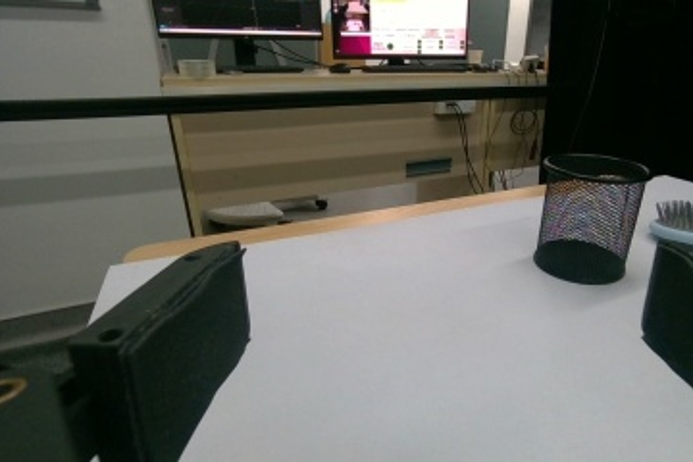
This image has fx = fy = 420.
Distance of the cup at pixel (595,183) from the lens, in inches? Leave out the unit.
13.1
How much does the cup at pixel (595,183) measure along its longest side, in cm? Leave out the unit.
12.3
